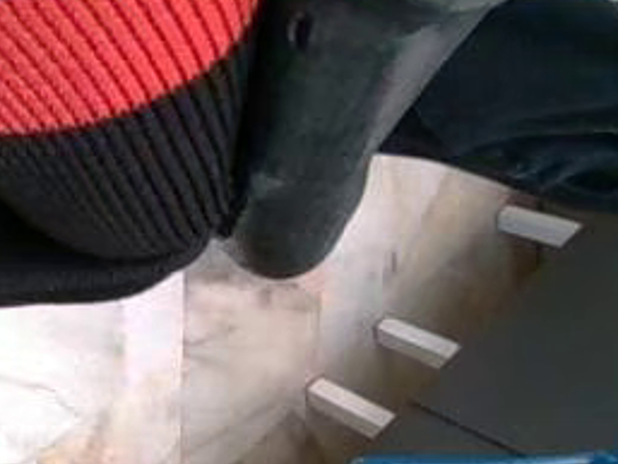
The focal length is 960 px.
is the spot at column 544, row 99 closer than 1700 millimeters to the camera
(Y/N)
Y
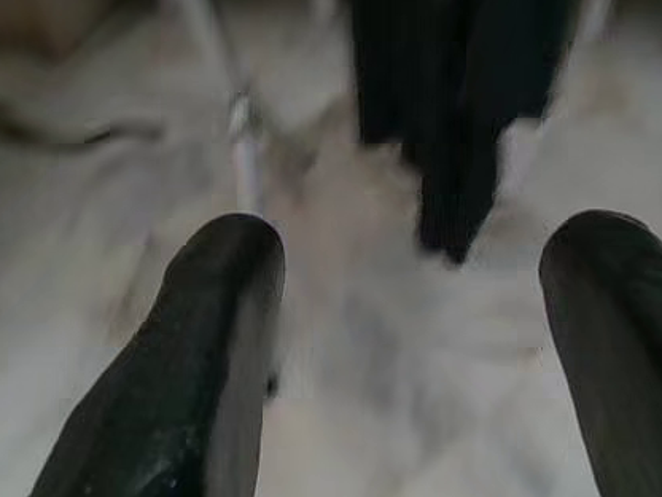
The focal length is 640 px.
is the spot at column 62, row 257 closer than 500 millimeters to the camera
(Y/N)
N
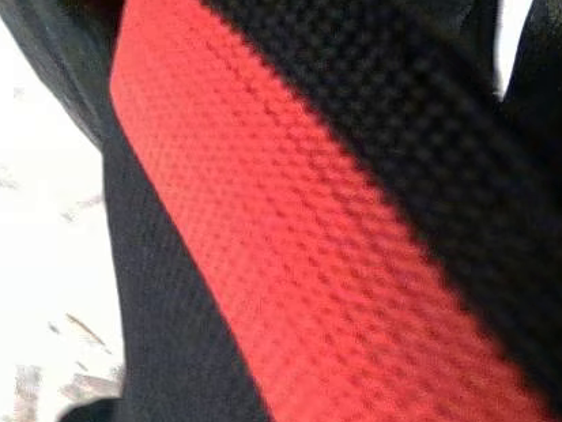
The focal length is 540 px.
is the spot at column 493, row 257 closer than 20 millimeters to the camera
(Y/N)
N
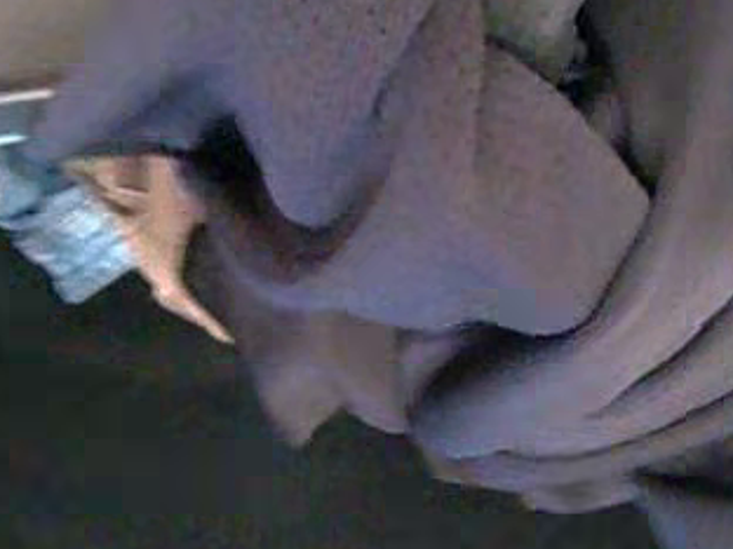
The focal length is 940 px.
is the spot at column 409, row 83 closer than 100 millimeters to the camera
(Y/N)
Y
